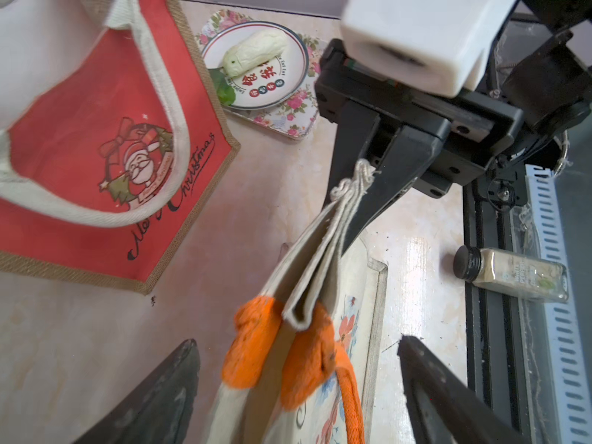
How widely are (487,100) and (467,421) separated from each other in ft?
0.403

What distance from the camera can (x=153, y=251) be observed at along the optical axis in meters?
0.339

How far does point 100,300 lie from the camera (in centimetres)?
34.3

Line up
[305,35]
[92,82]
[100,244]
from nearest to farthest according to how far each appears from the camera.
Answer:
[92,82]
[100,244]
[305,35]

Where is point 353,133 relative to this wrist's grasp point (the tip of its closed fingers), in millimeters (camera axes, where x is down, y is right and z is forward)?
(-91, 30, 33)

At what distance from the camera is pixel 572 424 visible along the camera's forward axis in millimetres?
288

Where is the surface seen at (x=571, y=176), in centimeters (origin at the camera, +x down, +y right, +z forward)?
(-6.6, 42.9, 38.4)

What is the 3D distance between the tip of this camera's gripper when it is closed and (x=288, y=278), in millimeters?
29

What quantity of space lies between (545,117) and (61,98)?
0.475 m

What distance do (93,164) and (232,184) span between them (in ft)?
0.616

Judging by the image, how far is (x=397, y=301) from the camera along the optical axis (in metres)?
0.335

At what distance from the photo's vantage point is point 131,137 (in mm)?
254

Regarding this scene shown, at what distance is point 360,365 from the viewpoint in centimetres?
31.3

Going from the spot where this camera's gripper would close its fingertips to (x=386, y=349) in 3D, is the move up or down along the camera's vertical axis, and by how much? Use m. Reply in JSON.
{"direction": "down", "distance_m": 0.102}

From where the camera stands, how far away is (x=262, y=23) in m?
0.479

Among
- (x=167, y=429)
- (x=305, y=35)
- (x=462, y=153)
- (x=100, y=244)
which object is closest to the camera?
(x=167, y=429)

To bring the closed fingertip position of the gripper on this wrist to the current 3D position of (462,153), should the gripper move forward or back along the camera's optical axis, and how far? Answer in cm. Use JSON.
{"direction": "forward", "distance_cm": 3.9}

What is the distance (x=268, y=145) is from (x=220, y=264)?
19.6 cm

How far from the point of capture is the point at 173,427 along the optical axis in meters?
0.084

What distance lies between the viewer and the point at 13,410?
0.306 m

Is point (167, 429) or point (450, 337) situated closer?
point (167, 429)

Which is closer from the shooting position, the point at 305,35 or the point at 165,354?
the point at 165,354

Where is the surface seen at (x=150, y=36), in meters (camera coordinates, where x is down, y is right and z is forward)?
(-0.145, -0.121, 0.201)

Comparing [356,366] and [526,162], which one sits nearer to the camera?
[356,366]

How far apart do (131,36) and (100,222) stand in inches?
5.63

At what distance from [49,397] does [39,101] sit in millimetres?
339

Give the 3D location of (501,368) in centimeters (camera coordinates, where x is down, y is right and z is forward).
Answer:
(16.7, 25.1, 30.9)
